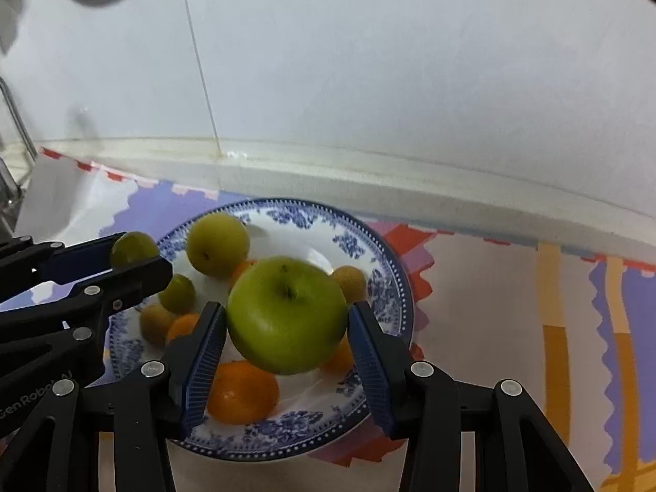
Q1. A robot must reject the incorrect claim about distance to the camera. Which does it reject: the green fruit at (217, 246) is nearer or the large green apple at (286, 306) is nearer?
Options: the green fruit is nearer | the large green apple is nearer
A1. the green fruit is nearer

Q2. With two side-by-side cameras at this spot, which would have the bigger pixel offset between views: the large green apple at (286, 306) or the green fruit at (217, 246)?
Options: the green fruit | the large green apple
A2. the large green apple

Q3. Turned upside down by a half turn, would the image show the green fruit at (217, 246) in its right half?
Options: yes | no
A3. yes

